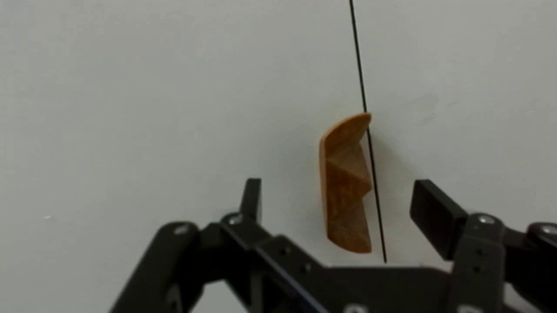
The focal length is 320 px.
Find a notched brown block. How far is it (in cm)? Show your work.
Position in the image: (345, 187)
Edge pixels: (344, 119), (346, 249)
Size in the image = √((346 - 344)² + (249 - 119)²) = 130 px
True size ≈ 6.8 cm
Distance from the camera = focal length · true size / size in the image = 320 · 6.8 / 130 = 16.7 cm
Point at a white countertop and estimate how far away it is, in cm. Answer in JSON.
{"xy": [131, 108], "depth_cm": 17.3}
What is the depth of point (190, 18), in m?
0.160
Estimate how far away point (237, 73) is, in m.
0.167
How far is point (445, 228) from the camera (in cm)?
13.1
